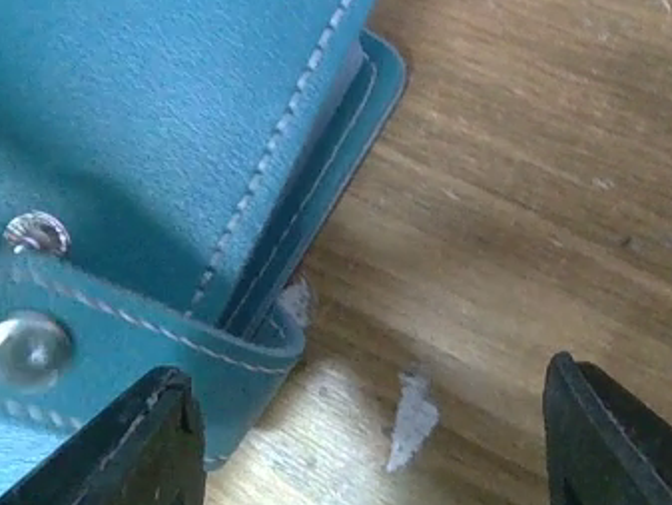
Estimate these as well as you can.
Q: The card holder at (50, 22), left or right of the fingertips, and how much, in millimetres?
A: Probably 38 mm left.
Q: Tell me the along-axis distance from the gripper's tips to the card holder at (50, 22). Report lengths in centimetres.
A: About 1.6 cm along the axis.
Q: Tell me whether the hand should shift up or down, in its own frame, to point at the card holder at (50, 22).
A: The gripper should go up.
